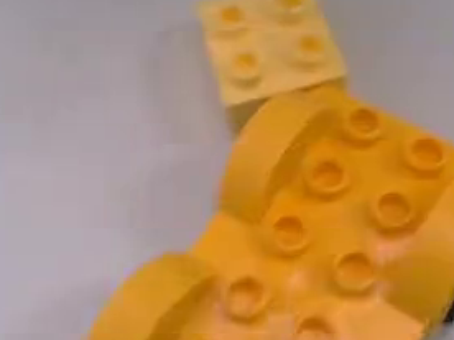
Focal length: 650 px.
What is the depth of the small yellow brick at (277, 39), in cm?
17.2
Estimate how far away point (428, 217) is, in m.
0.128
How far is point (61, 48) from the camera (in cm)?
19.4
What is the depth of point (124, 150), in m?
0.176
